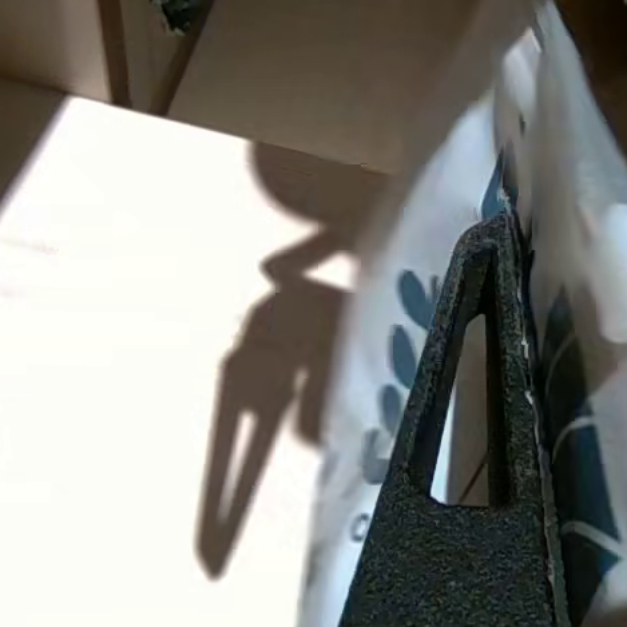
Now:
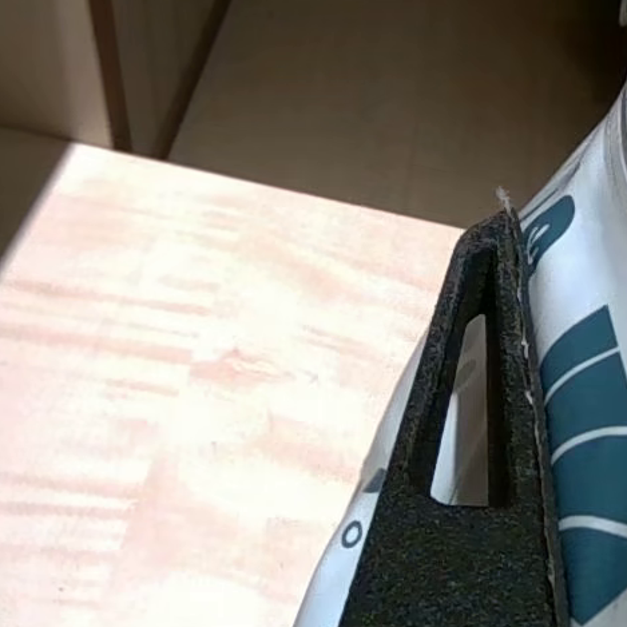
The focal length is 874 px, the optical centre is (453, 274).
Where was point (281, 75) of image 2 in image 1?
[278, 45]
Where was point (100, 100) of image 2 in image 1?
[100, 54]
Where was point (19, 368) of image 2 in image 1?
[9, 329]
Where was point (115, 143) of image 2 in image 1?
[114, 98]
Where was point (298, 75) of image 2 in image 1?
[296, 46]
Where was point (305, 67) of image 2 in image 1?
[303, 38]
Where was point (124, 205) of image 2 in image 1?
[123, 162]
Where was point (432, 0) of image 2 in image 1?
out of view
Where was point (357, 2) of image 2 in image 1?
out of view
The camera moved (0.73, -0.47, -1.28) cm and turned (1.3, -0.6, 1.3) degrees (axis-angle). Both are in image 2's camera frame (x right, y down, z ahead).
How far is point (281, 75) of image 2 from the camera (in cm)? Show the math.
Same point in image 1: (278, 45)
Lens distortion: small
With the camera's turn undone = (278, 45) rotated by (-1.3, 0.6, -1.3) degrees = (284, 70)
Shift in y = 70 - 75 = -5 px, too small to triangulate
Estimated depth ≈ 148.9 cm
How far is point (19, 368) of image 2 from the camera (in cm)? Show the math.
Same point in image 1: (9, 329)
Lens distortion: small
With the camera's turn undone = (9, 329) rotated by (-1.3, 0.6, -1.3) degrees = (21, 359)
Shift in y = 359 - 368 = -9 px, too small to triangulate
Estimated depth ≈ 29.2 cm
